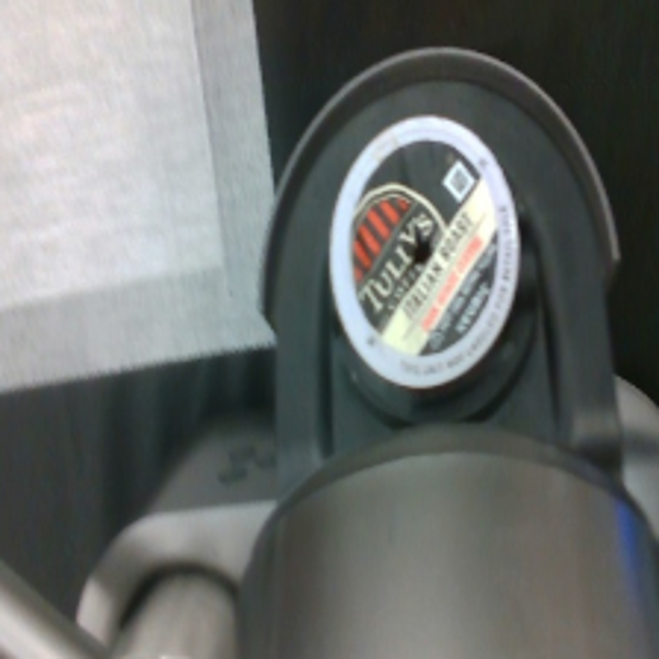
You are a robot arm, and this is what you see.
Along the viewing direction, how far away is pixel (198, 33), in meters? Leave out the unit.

0.480

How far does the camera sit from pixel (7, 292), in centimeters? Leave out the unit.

53.1

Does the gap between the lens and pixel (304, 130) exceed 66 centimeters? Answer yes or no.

no

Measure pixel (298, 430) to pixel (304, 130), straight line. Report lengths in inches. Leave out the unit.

11.6

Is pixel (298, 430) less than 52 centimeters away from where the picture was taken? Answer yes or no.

yes

